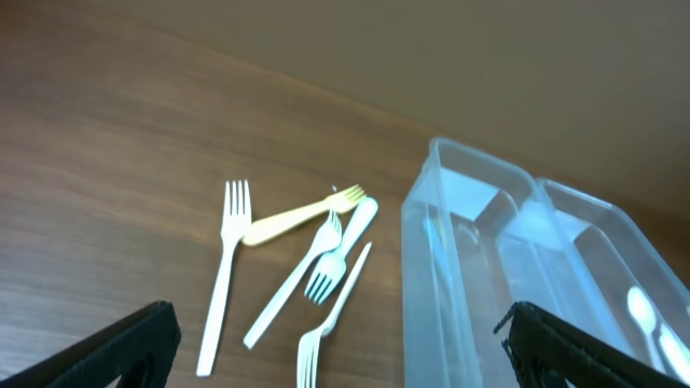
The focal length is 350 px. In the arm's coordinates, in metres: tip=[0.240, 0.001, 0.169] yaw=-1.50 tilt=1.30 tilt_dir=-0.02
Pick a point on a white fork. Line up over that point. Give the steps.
White fork: pixel (238, 204)
Spot straight below the gripper: below the image
Error right in the image: about -0.048 m
Error up in the image: about 0.197 m
Image right, in the arm's axes = (cos(yaw), sin(yaw)) = (cos(-1.50), sin(-1.50)) = (0.071, -0.997)
Image up, in the arm's axes = (-sin(yaw), cos(yaw)) = (0.997, 0.071)
Move = error right * image right + error up * image up = -0.048 * (0.071, -0.997) + 0.197 * (0.997, 0.071) = (0.193, 0.062) m
Goal = tip + move = (0.240, 0.001) + (0.193, 0.062) = (0.433, 0.063) m
Length of the move = sqrt(0.193^2 + 0.062^2) = 0.203 m
Lined up before the move (within 0.02 m)? 0.203 >= 0.02, so no
